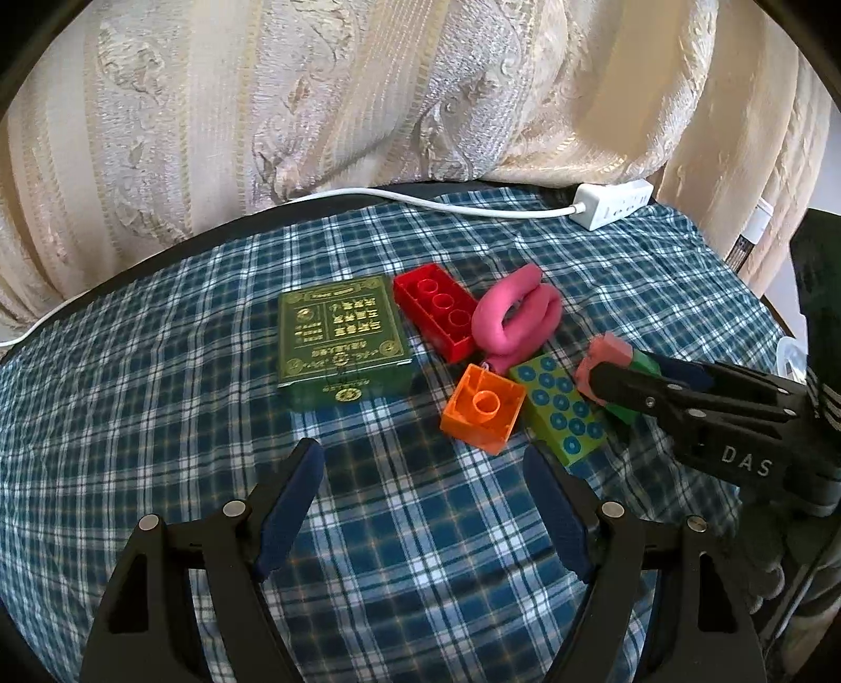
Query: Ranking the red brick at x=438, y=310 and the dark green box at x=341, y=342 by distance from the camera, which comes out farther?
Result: The red brick sits farther back.
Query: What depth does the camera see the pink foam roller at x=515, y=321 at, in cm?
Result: Its depth is about 16.9 centimetres.
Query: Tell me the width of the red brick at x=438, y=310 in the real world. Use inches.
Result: Around 1.5 inches across.
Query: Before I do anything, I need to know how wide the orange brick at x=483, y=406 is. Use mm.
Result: I'd estimate 33 millimetres.
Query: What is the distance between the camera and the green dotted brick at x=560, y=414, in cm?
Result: Roughly 15.1 centimetres from the viewpoint.
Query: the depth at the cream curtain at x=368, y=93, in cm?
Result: The cream curtain at x=368, y=93 sits about 20.3 centimetres away.
